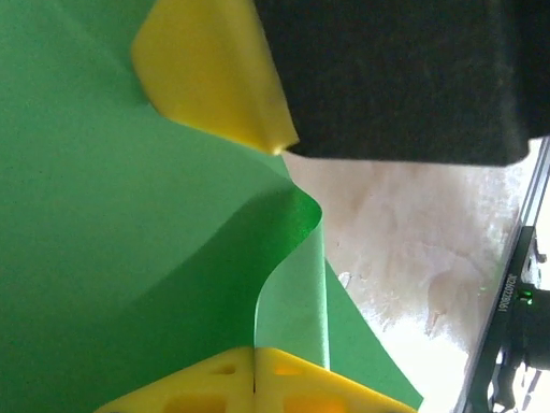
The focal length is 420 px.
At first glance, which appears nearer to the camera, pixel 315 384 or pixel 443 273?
pixel 315 384

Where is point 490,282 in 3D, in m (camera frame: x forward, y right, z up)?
(0.315, 0.157, -0.056)

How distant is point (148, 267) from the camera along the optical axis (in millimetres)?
93

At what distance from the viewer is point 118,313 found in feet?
0.287

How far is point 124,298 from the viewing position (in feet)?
0.290

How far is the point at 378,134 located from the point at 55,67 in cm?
6.1

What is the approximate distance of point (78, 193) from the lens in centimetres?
8.1

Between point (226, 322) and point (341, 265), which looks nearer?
point (226, 322)

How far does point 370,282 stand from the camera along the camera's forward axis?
17.4 centimetres

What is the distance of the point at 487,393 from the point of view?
0.905 feet

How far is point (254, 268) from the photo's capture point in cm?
12.0

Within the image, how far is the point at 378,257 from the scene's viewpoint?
179mm

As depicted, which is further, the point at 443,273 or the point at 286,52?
the point at 443,273

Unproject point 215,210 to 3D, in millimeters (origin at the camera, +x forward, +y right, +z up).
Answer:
(109, -16, -1)

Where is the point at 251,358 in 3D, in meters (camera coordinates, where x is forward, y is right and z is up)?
(0.084, -0.005, -0.031)

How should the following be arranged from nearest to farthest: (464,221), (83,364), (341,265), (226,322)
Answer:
(83,364), (226,322), (341,265), (464,221)

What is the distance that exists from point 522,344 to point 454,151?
1.043 ft

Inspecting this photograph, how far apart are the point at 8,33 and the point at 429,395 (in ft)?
0.779

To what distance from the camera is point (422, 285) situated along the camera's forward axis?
0.711ft

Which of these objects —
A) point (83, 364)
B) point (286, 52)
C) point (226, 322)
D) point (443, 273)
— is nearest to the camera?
point (286, 52)

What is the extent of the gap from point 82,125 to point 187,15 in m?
0.032

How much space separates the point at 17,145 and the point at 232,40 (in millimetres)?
43

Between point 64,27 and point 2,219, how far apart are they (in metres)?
0.039
